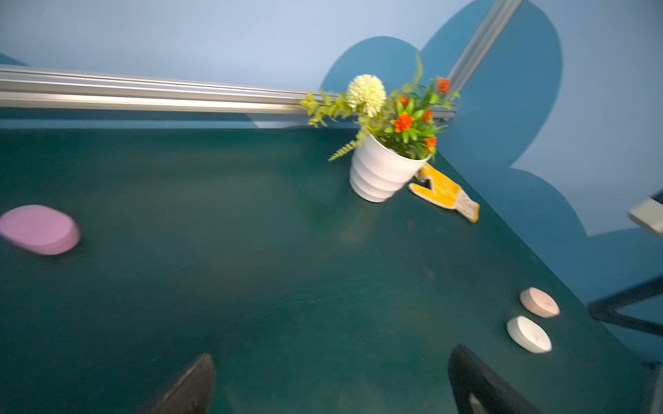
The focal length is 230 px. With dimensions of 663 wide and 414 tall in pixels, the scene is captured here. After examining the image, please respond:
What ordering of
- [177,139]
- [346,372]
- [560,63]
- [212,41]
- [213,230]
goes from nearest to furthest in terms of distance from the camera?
[346,372] < [213,230] < [212,41] < [177,139] < [560,63]

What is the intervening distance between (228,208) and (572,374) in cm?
61.4

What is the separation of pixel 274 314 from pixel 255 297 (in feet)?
0.100

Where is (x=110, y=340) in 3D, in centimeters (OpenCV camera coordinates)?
(-21.1, 10.0, 22.6)

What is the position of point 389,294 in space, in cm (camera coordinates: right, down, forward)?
(9.6, 9.3, 35.7)

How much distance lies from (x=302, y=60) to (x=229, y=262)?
0.367m

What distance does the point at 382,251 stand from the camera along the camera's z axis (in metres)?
0.401

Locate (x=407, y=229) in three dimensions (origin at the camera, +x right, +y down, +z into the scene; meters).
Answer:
(0.158, -0.001, 0.454)

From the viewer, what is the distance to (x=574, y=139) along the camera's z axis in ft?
1.620

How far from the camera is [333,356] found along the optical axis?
28.3 cm

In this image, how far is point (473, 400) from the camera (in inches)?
3.09

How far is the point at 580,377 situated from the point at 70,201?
0.794 metres

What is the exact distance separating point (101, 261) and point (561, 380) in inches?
26.37

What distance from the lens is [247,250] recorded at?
323 mm

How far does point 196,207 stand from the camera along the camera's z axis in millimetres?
336

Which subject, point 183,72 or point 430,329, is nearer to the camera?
point 430,329

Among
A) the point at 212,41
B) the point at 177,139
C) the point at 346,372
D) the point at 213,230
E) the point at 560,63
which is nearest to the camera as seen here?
the point at 346,372

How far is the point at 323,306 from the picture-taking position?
0.314 metres

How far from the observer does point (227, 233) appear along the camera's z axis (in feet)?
1.080

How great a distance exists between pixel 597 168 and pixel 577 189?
1.83 inches

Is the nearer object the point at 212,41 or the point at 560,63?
the point at 212,41

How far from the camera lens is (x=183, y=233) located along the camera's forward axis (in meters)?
0.308

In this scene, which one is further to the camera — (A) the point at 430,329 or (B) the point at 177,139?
(B) the point at 177,139
